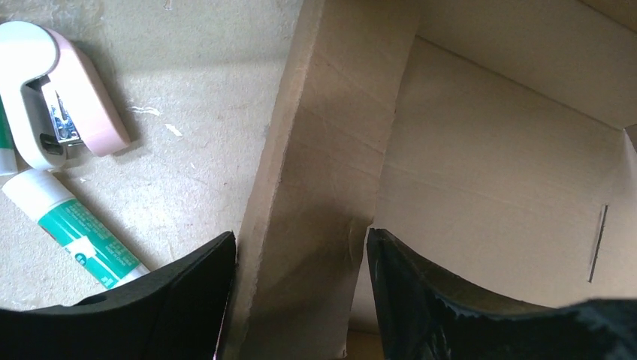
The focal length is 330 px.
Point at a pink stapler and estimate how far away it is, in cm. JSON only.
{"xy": [60, 112], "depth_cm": 15.6}
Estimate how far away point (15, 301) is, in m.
0.169
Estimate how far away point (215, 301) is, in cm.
10.9
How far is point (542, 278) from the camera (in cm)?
23.0
